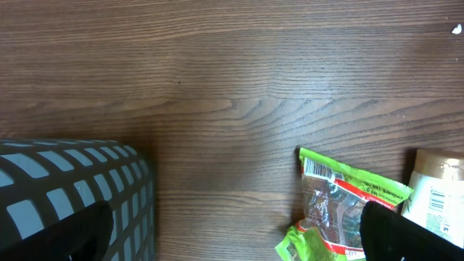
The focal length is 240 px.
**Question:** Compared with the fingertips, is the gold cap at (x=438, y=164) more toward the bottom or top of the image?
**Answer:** top

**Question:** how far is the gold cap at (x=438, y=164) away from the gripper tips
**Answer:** 28.6cm

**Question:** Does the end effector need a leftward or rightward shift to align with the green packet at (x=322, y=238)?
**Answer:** right

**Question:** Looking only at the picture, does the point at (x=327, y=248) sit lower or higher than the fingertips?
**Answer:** lower

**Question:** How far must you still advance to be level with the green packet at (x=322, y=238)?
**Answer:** 11.5cm

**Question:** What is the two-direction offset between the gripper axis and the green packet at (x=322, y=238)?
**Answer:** right: 10.3cm, down: 15.5cm

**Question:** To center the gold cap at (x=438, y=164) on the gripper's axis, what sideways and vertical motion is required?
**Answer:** right: 23.2cm, down: 7.6cm

